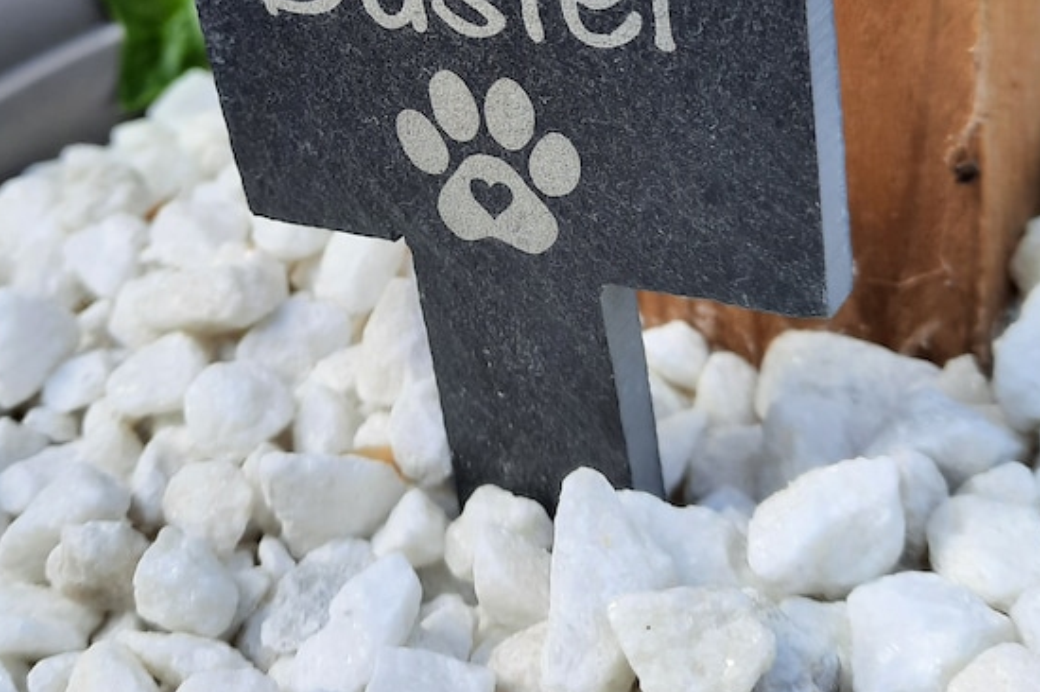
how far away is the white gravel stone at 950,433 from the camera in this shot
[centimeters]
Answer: About 37 centimeters.
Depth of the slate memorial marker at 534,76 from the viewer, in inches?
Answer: About 13 inches.
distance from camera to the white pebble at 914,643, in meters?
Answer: About 0.33 meters.
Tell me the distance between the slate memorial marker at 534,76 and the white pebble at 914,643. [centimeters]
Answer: About 10 centimeters.
